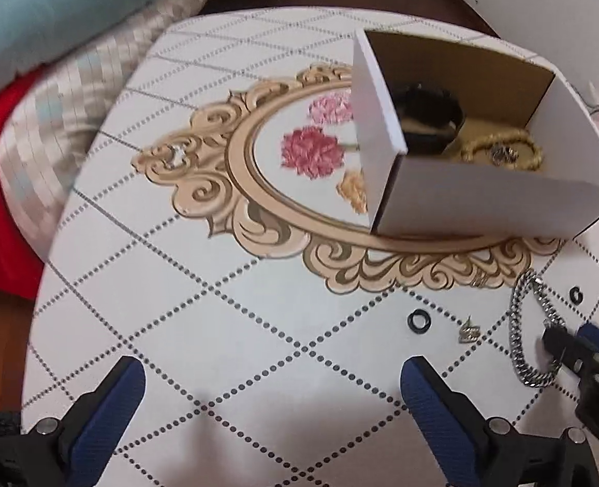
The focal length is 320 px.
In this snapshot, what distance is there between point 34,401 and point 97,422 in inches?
6.08

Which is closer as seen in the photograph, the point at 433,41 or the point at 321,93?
the point at 433,41

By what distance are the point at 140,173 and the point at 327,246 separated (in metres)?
0.147

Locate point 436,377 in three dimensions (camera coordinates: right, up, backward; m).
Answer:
(0.046, -0.043, -0.091)

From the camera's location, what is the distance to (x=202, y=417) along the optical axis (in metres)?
0.142

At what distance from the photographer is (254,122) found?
0.748ft

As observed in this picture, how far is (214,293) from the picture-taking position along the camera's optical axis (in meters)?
0.171

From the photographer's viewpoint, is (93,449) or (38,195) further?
(38,195)

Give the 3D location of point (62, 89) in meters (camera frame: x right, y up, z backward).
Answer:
(-0.251, 0.176, -0.244)

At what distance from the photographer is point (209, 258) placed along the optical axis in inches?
7.10

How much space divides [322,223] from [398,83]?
12.4cm

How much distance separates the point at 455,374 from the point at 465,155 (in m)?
0.151

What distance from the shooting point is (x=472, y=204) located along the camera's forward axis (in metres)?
0.151

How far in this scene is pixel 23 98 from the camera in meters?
0.223

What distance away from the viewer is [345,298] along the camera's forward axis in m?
0.169

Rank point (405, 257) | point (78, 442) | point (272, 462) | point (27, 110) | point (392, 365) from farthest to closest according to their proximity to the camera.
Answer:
point (27, 110) → point (405, 257) → point (392, 365) → point (272, 462) → point (78, 442)

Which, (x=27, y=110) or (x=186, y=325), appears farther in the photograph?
(x=27, y=110)

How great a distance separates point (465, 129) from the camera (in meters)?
0.219

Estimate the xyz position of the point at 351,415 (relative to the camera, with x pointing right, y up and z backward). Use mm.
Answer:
(28, -86, -142)

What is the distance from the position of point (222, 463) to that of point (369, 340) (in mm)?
102

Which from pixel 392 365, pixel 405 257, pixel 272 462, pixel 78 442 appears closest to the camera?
pixel 78 442

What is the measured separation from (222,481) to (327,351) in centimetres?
9.1

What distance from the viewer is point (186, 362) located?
15.5 centimetres
